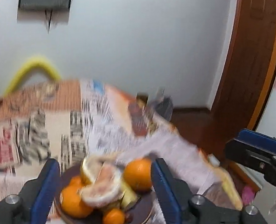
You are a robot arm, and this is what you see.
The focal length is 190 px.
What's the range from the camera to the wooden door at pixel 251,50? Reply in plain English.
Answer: The distance between the camera and the wooden door at pixel 251,50 comes out to 185.0 cm.
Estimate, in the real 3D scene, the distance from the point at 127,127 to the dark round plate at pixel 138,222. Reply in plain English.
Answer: Measured in 3D, the distance from the point at 127,127 to the dark round plate at pixel 138,222 is 37.8 cm.
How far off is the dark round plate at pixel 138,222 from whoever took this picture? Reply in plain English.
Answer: As far as I can tell, the dark round plate at pixel 138,222 is 30.2 cm from the camera.
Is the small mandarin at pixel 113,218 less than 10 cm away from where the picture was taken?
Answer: no
